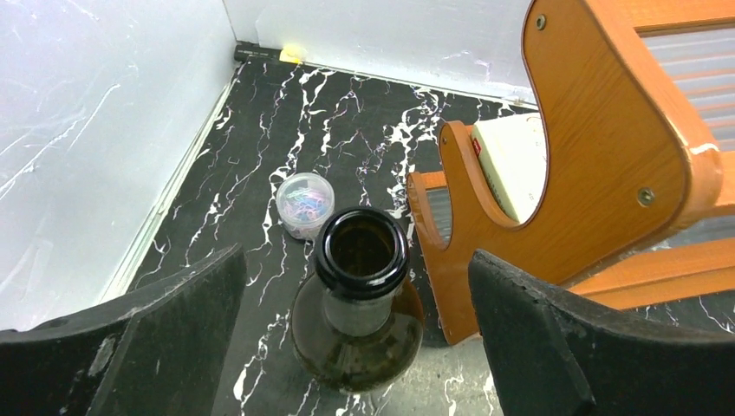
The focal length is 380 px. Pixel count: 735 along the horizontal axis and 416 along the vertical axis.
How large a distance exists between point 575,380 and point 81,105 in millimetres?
410

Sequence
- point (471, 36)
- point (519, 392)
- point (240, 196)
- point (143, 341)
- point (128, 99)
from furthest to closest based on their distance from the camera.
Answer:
point (471, 36), point (240, 196), point (128, 99), point (519, 392), point (143, 341)

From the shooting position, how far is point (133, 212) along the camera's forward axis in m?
0.416

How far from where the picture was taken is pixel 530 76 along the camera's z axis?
0.557 feet

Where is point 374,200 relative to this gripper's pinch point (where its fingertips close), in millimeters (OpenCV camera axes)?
(19, -31, 294)

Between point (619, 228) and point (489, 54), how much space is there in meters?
0.427

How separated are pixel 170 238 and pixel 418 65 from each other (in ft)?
1.284

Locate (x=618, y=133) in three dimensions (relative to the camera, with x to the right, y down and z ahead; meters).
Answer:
(0.087, -0.026, 0.125)

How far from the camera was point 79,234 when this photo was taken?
1.177 feet

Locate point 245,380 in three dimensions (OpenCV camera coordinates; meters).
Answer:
(-0.109, 0.159, 0.353)

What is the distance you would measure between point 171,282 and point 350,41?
0.494 metres

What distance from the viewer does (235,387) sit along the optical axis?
1.146 feet

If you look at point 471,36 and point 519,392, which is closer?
point 519,392

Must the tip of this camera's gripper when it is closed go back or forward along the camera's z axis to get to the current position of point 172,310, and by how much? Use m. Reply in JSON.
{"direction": "back", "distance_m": 0.057}

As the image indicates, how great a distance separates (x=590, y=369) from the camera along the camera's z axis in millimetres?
70

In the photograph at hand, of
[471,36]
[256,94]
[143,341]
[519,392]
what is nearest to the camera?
[143,341]

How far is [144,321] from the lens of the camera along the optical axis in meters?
0.081

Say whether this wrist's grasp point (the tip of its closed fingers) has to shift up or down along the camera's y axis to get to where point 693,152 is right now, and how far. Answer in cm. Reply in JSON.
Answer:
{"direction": "up", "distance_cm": 3.4}

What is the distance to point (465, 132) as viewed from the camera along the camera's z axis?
0.272m

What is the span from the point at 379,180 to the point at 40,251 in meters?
0.338

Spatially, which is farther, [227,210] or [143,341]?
[227,210]

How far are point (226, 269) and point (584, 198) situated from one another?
13.8 centimetres

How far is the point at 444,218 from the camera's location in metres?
0.414

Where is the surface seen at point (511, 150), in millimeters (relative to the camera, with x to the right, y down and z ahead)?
(100, -40, 247)

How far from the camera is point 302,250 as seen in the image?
41.2cm

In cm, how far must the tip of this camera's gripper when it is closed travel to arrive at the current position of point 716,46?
17.9

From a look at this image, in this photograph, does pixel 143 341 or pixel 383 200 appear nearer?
pixel 143 341
